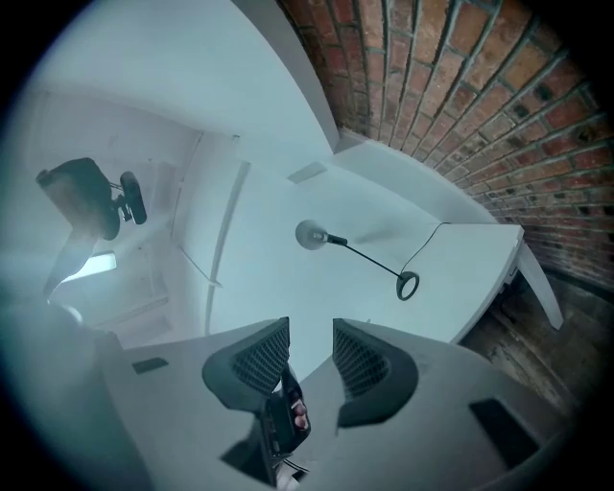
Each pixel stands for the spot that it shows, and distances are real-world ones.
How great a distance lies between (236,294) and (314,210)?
104.8 cm

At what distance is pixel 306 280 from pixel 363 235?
1.542 ft

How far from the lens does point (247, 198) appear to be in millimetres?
1044

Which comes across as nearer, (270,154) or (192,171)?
(270,154)

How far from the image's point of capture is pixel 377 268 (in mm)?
798

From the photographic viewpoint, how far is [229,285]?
124.7 cm

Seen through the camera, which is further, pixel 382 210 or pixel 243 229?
pixel 243 229

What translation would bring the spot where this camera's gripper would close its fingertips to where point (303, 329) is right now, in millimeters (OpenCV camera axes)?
(-49, 575, 918)

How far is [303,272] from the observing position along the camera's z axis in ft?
3.152

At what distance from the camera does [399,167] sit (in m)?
0.555

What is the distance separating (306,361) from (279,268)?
85.5 cm

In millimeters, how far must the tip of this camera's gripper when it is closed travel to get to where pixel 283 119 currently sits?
681

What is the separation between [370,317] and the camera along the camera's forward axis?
80.2cm

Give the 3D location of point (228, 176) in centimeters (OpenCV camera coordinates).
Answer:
(-67.0, -58.1, 101.5)

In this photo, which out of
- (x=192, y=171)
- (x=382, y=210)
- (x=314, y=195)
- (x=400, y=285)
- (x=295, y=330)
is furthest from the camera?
(x=192, y=171)

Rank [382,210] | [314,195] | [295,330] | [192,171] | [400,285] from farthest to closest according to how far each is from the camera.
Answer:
1. [192,171]
2. [295,330]
3. [314,195]
4. [382,210]
5. [400,285]

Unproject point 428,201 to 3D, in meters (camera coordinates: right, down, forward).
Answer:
(0.535, -0.211, 0.535)

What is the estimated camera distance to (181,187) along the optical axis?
127.0 cm

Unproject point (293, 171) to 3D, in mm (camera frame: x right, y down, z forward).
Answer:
(-98, -425, 737)

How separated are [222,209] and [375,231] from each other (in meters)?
1.177

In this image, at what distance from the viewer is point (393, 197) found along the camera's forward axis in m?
0.633

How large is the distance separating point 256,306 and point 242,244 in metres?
0.550

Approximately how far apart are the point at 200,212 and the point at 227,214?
40.0 cm

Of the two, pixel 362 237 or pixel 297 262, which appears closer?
pixel 362 237

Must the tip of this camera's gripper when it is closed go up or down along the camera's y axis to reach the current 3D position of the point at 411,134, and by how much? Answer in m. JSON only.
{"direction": "up", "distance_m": 0.465}

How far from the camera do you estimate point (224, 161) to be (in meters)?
1.013

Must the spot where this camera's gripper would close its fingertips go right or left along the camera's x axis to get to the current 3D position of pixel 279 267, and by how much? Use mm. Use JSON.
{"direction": "left", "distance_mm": 218}
